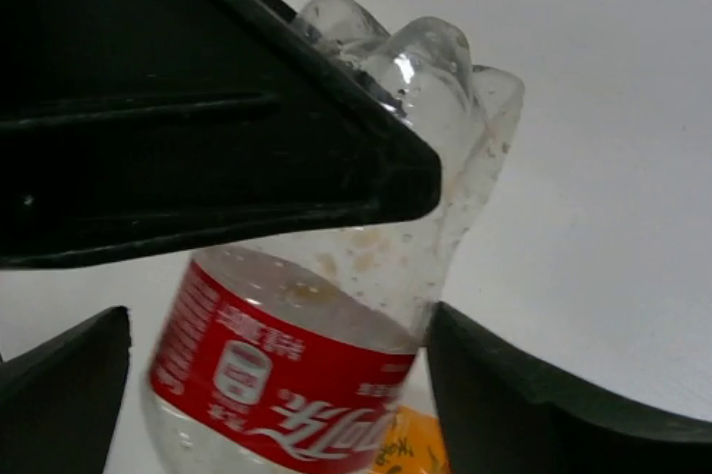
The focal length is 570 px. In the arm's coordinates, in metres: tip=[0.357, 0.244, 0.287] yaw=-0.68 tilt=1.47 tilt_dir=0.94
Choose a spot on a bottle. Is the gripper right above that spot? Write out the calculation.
Bottle: pixel (291, 336)
Spot straight below the gripper: (276, 316)
Error right in the picture ≈ 0.019 m
Error up in the picture ≈ -0.020 m
Picture right, in the arm's axes = (cos(yaw), sin(yaw)) = (cos(-0.68), sin(-0.68)) = (0.778, -0.629)
Picture up, in the arm's axes = (-sin(yaw), cos(yaw)) = (0.629, 0.778)
Move = error right × picture right + error up × picture up = 0.019 × (0.778, -0.629) + (-0.020) × (0.629, 0.778) = (0.002, -0.028) m
Target = tip + move = (0.357, 0.244) + (0.002, -0.028) = (0.359, 0.216) m
Length of the move = √(0.002² + (-0.028)²) = 0.028 m
Lined up (within 0.02 m)? 0.028 ≥ 0.02, so no
